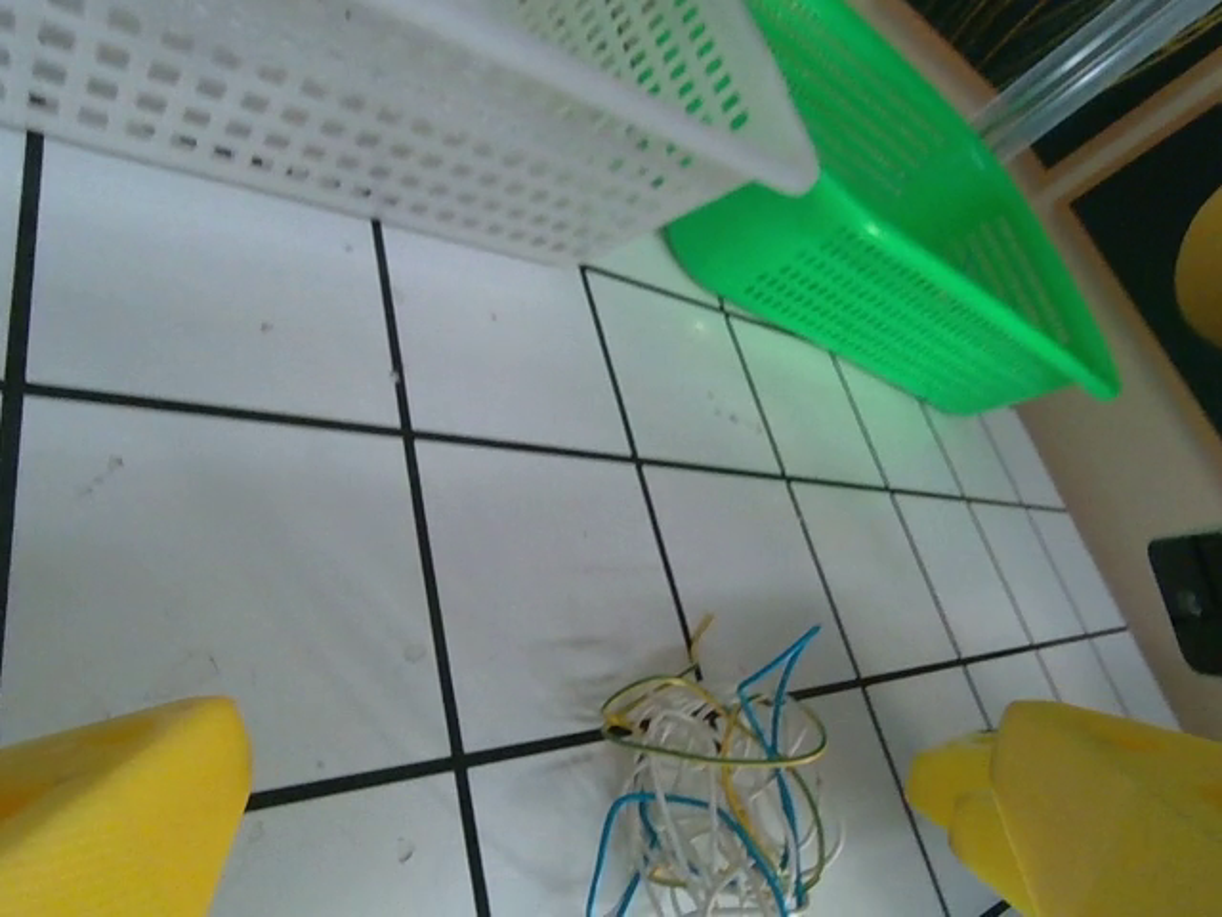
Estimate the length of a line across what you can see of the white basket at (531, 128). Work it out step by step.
Real size ≈ 24.6 cm
Edges: (41, 130), (804, 130)
Size in pixels = 804 - 41 = 763 px
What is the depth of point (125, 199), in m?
0.214
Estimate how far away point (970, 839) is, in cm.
17.5
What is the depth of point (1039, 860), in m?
0.086
